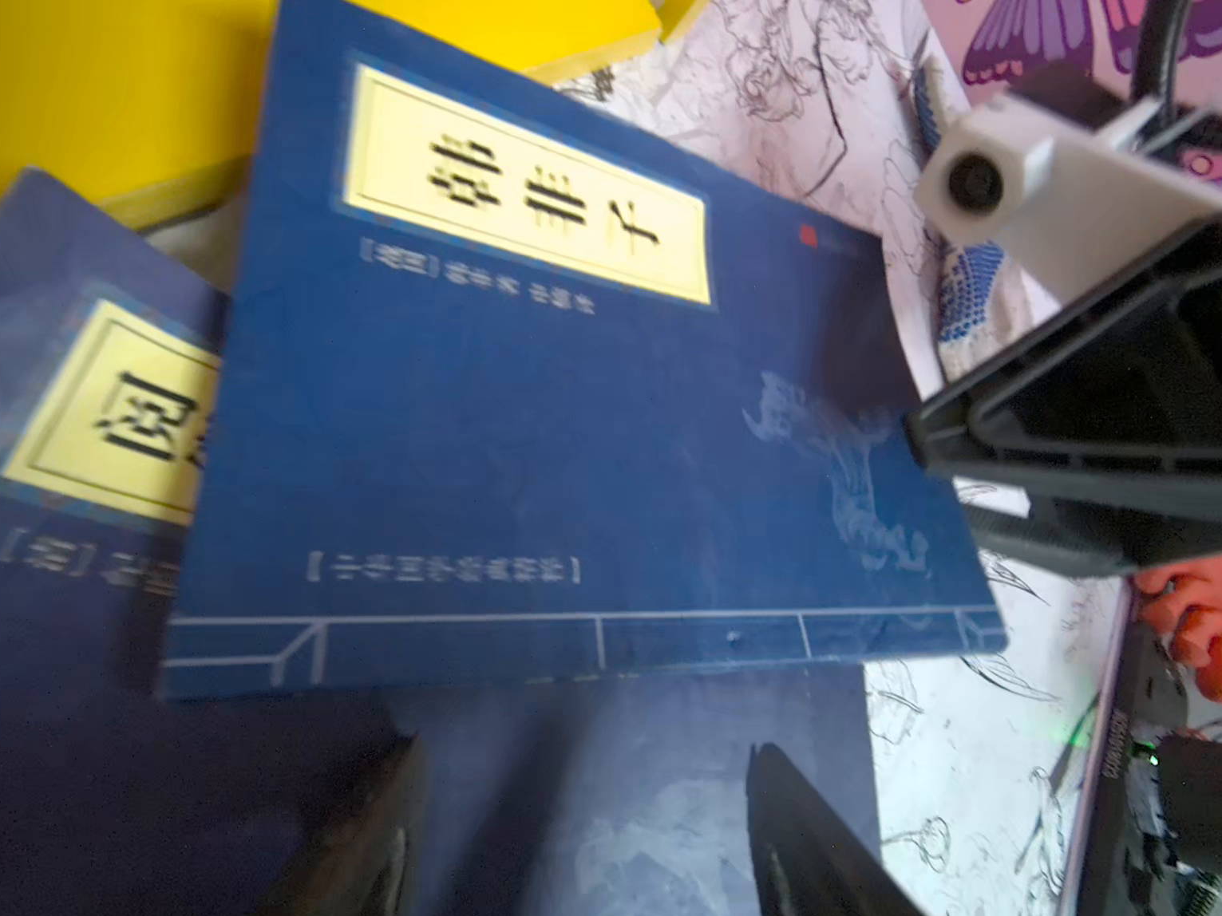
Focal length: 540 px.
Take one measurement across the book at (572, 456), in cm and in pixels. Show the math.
Real size ≈ 13.6 cm
Edges: (555, 94), (583, 678)
Size in the image = √((583 - 555)² + (678 - 94)²) = 585 px
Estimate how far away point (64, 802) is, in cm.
7.2
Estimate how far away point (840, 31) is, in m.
0.310
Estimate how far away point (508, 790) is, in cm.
10.2
